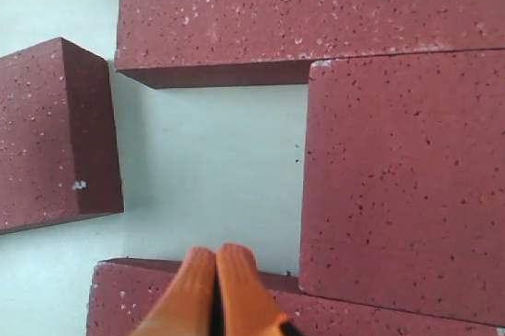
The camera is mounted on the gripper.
the brick at <7, 142> left-right offset (cm; positive means right)	-13.3
the brick at <7, 142> distance along gripper axis (cm)	17.7
